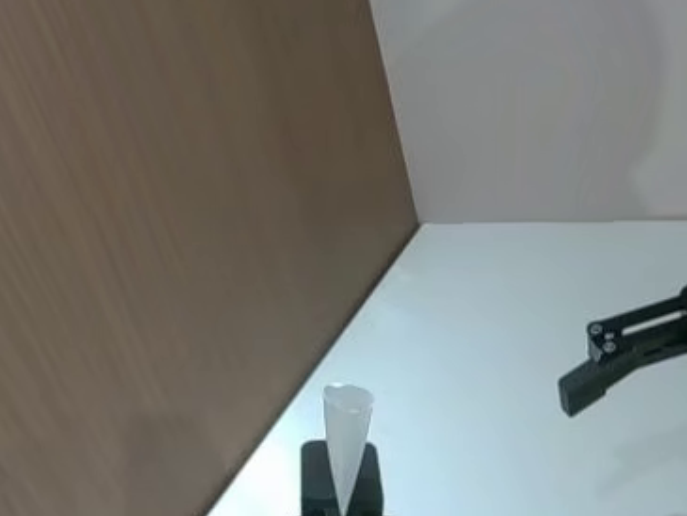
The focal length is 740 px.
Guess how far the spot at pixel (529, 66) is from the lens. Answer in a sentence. The camera is 736 mm from the spot at pixel (529, 66).
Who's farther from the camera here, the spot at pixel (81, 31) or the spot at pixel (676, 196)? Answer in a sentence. My answer is the spot at pixel (676, 196).
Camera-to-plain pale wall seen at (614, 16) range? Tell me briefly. 678 mm or so.
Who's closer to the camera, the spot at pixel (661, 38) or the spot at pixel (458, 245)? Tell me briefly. the spot at pixel (661, 38)
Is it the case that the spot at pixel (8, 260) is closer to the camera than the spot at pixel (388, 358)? yes
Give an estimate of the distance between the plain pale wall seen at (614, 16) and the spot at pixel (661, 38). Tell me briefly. ~45 mm
